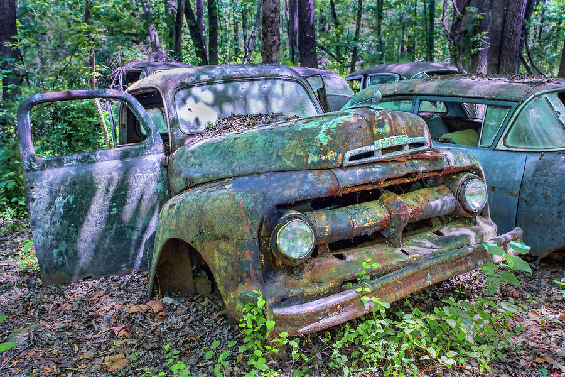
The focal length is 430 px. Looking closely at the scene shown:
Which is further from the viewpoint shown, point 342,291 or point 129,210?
point 129,210

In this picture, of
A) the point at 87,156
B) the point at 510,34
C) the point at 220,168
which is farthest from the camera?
the point at 510,34

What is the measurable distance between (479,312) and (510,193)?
5.44ft

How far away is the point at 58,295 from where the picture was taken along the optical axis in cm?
354

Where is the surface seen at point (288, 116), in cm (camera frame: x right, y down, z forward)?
(5, -64, 384)

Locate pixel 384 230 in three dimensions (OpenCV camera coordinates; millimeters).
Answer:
(666, 273, 2799)

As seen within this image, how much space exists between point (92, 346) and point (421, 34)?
18500 millimetres

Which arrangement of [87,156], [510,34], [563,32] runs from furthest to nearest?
[563,32] → [510,34] → [87,156]

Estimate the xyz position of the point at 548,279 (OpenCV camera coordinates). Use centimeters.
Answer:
(232, 80, 373)

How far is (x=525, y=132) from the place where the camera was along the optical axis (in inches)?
163

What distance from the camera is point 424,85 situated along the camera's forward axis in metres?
5.06

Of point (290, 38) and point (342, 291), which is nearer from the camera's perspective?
point (342, 291)

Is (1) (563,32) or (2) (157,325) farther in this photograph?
(1) (563,32)

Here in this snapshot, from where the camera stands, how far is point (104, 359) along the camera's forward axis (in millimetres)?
2750

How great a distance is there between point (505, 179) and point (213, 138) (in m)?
2.79

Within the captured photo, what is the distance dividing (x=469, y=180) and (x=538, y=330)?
1.13 m

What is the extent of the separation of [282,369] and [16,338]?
1.98 metres

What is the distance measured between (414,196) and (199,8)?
19.4m

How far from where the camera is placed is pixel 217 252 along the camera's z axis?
244 centimetres

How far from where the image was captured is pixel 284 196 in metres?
2.47

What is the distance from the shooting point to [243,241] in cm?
236

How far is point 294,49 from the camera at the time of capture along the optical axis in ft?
55.8

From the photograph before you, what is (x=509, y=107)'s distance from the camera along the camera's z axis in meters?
4.27
